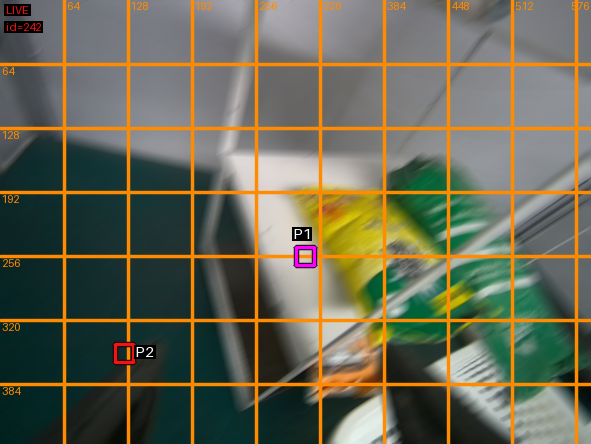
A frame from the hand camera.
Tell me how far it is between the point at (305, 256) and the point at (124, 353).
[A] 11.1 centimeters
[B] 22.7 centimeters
[B] 22.7 centimeters

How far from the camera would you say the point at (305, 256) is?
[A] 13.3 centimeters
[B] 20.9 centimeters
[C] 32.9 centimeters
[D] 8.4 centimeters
[B] 20.9 centimeters

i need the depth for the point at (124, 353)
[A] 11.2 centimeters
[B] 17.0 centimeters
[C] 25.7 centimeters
[C] 25.7 centimeters

